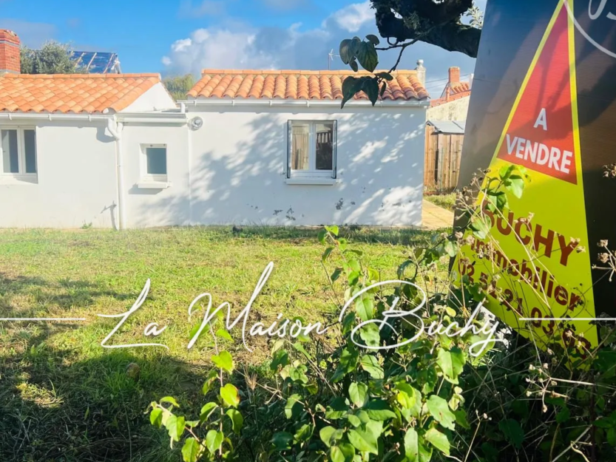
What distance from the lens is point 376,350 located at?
1644 millimetres

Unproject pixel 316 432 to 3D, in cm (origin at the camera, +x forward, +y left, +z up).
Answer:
(159, -3, -58)

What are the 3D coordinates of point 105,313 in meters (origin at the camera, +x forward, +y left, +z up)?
(4.90, 1.84, -0.74)

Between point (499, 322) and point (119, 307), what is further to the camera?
point (119, 307)

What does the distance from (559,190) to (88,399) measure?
9.42 feet

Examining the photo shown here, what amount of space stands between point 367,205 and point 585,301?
8656 mm

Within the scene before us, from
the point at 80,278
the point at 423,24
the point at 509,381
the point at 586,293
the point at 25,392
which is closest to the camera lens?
the point at 586,293

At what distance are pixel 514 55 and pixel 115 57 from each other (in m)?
20.8

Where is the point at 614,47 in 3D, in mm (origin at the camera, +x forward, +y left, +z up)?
(1349, -766, 459)

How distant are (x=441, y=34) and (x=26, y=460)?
293 centimetres

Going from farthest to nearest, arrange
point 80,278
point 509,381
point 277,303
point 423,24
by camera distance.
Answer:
point 80,278
point 277,303
point 423,24
point 509,381

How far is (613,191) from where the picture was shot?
1.35 m

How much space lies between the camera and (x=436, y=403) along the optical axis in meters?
1.39

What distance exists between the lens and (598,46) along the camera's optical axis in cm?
139

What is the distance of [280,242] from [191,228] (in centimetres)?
212

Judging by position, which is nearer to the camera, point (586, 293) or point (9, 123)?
point (586, 293)

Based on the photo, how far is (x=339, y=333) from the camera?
2.40 m

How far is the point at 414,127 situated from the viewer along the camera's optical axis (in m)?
9.95

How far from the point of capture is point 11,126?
31.6ft

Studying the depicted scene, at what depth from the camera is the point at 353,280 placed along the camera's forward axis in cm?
165

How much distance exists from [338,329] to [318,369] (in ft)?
2.38

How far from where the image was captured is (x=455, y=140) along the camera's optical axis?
45.7ft

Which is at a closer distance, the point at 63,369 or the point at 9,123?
the point at 63,369
